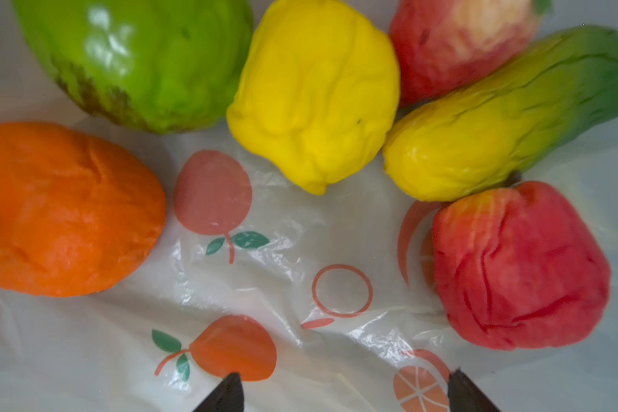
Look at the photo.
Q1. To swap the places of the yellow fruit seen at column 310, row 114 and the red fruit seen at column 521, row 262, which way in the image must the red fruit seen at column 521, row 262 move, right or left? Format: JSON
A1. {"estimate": "left"}

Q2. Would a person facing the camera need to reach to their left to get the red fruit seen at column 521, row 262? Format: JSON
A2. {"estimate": "yes"}

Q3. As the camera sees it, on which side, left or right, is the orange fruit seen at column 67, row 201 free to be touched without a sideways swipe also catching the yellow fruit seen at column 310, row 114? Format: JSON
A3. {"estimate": "left"}

